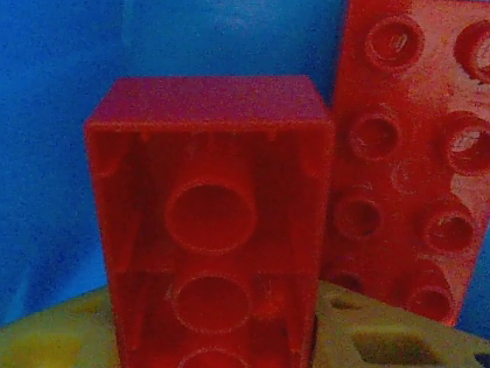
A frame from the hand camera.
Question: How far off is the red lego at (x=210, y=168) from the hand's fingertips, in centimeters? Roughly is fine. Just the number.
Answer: 4

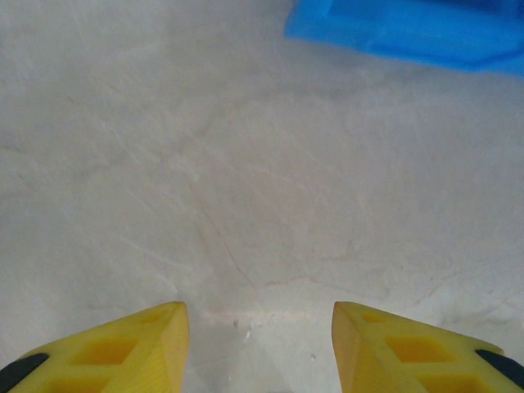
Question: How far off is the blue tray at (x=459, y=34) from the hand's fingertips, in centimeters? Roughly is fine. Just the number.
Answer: 15

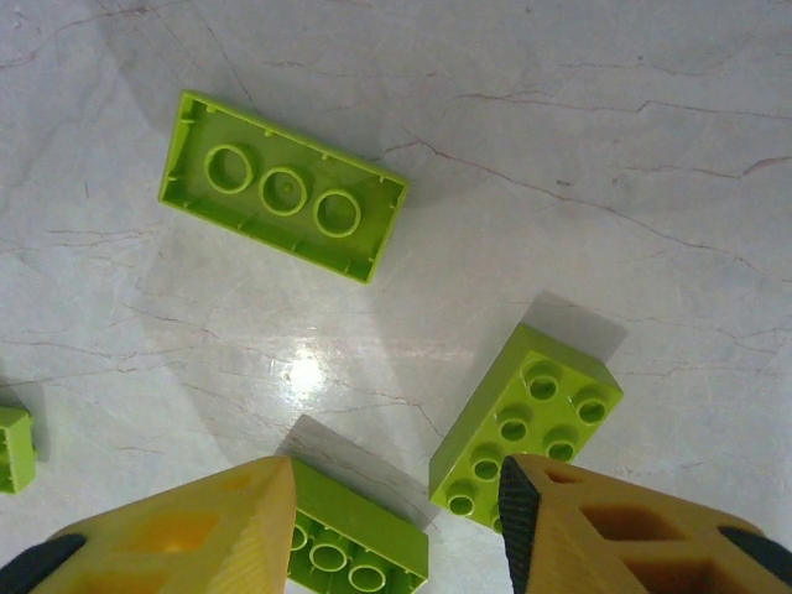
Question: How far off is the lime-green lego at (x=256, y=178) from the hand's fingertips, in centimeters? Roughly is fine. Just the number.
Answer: 9

